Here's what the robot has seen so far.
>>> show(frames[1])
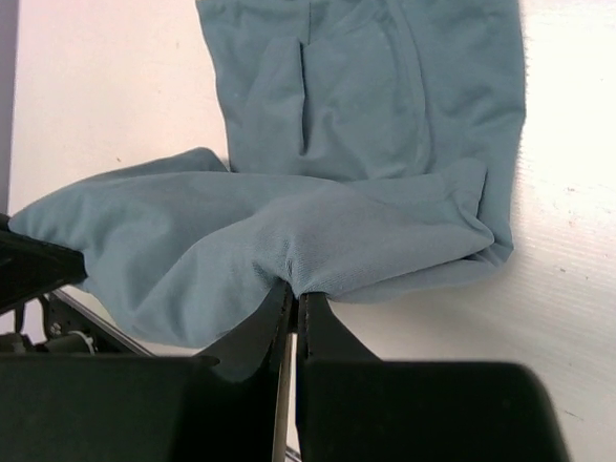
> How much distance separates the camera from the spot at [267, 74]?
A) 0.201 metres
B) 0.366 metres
B) 0.366 metres
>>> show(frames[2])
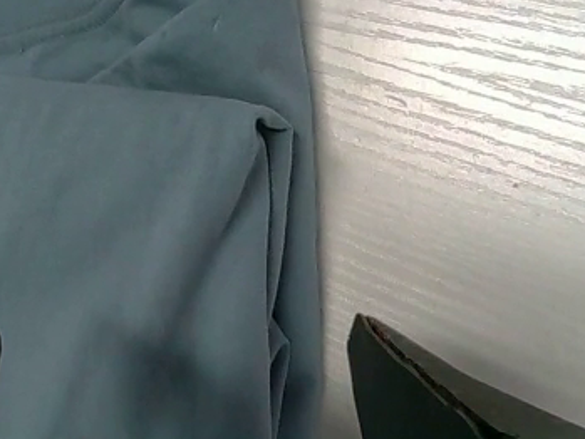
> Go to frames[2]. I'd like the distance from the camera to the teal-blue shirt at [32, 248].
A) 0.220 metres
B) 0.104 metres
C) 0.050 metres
A) 0.220 metres
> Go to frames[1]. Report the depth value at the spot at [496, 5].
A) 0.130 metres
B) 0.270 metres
B) 0.270 metres
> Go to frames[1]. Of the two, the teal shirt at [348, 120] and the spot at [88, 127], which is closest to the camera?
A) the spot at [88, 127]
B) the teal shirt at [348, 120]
B) the teal shirt at [348, 120]
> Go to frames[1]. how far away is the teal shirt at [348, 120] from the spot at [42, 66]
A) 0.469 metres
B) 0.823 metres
A) 0.469 metres
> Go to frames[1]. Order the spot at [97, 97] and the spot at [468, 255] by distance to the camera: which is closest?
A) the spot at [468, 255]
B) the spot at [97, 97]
A) the spot at [468, 255]
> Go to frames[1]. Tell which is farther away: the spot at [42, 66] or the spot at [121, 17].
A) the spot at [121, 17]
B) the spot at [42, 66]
B) the spot at [42, 66]
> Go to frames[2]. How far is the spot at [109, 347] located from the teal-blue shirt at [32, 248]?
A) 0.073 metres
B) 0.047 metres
B) 0.047 metres
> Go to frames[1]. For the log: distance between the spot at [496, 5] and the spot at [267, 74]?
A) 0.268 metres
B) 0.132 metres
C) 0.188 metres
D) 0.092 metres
C) 0.188 metres
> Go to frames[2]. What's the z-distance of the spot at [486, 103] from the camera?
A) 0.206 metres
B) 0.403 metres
A) 0.206 metres
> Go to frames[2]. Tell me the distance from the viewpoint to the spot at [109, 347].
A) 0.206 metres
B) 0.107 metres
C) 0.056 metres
A) 0.206 metres
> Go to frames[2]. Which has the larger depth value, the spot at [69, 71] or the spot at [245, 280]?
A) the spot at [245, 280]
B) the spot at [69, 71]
B) the spot at [69, 71]
